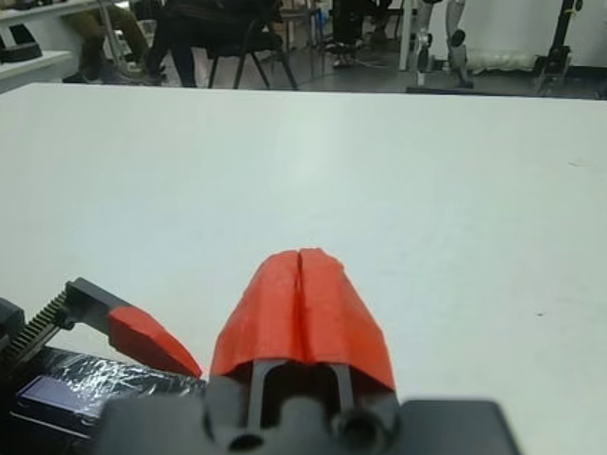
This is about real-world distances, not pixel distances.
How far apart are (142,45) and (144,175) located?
151.04 inches

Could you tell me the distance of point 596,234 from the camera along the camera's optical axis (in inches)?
11.82

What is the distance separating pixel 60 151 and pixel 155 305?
1.192 feet

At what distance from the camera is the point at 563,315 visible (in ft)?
0.77

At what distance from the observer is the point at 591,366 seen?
0.20 m

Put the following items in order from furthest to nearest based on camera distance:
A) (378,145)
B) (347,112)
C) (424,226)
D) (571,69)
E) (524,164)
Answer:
(571,69)
(347,112)
(378,145)
(524,164)
(424,226)

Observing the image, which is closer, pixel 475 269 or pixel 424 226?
pixel 475 269

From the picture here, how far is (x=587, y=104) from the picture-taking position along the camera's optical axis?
21.20 inches

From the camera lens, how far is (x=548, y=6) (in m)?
3.09

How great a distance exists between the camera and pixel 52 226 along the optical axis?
1.211ft

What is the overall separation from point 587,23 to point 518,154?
3320 mm

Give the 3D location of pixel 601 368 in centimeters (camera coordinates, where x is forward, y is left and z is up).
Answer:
(20.0, -14.4, -6.7)

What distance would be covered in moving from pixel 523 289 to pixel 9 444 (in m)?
0.27

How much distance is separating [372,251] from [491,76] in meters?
3.44

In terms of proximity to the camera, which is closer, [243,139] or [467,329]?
[467,329]

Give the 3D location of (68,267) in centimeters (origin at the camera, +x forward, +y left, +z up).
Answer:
(31.1, 17.2, -2.9)

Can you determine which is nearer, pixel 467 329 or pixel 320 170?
pixel 467 329

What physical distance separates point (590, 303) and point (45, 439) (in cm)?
27.8

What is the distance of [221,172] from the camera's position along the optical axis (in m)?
0.44

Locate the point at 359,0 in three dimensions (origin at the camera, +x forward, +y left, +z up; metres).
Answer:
(4.006, -0.472, 1.893)

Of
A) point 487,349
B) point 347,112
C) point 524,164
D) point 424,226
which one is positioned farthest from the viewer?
point 347,112

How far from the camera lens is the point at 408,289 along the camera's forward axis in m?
0.26

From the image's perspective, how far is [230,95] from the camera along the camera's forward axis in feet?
2.30
